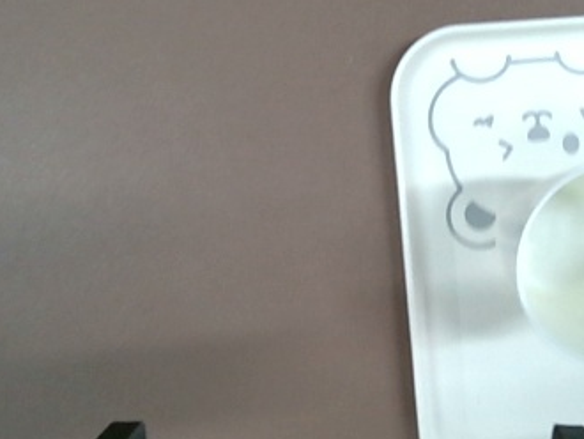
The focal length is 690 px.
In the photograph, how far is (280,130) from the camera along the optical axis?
32.6 cm

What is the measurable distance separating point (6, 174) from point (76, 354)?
0.091 metres

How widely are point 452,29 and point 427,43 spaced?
14mm

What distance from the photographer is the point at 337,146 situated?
32.4 centimetres

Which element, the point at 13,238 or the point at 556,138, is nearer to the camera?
the point at 556,138

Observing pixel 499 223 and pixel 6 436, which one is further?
pixel 6 436

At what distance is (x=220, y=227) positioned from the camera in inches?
13.10

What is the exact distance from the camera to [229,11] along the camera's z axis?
0.324m

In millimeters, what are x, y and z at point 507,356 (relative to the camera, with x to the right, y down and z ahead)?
(104, 66, 322)

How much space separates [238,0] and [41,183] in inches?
4.92

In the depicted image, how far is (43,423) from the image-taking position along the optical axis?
34.8cm

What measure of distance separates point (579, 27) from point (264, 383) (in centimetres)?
22.7

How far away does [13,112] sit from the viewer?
337 mm

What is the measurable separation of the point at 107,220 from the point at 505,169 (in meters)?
0.189

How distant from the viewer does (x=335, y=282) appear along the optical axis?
0.330m

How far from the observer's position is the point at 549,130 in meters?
0.312

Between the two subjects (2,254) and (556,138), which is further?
(2,254)

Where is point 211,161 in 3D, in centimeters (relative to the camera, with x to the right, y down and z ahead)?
(-3.7, -2.7, 33.0)

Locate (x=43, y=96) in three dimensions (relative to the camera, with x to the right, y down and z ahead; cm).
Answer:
(-11.4, -5.7, 33.5)

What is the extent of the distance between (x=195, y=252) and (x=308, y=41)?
113 mm

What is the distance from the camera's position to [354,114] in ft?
1.058
